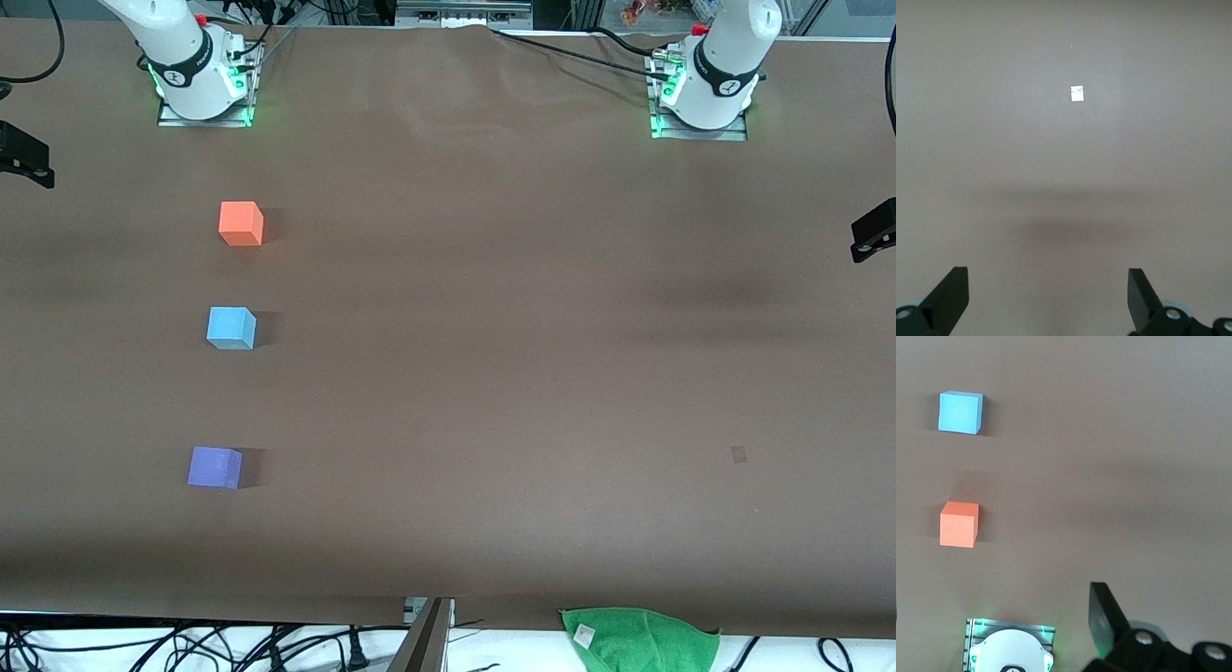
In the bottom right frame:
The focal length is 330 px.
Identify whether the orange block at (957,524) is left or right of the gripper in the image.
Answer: left
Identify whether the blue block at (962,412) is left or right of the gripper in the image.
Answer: left
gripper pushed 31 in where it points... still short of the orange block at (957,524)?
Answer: no
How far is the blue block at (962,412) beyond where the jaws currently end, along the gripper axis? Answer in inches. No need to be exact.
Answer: 15 in
